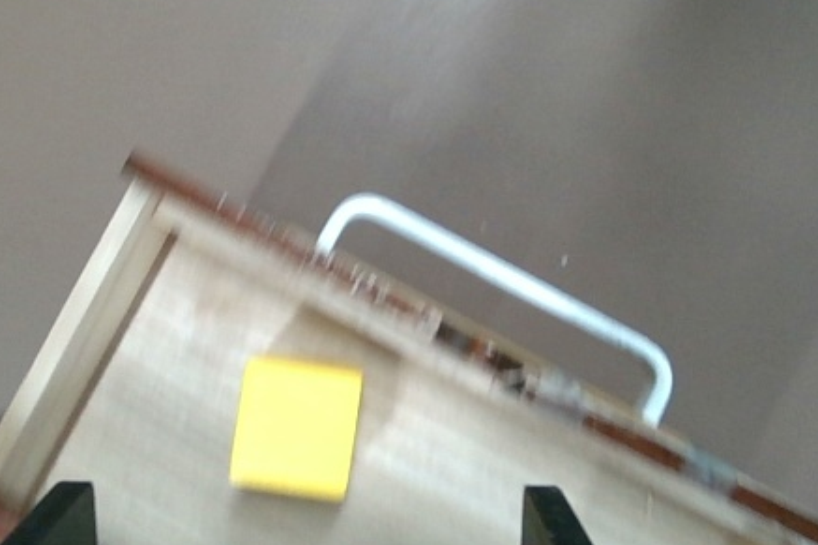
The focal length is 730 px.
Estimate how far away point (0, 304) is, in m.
0.482
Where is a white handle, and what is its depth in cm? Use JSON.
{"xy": [474, 261], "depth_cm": 46.4}
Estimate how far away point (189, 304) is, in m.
0.331
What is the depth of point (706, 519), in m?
0.310
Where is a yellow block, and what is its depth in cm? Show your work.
Position in the image: (296, 424)
Edges: (286, 492), (305, 363)
Size in pixels = sqrt((305 - 286)^2 + (492 - 363)^2) = 130 px
Actual size ≈ 5.4 cm
Distance = focal length * actual size / size in pixels = 730 * 5.4 / 130 = 30.3 cm
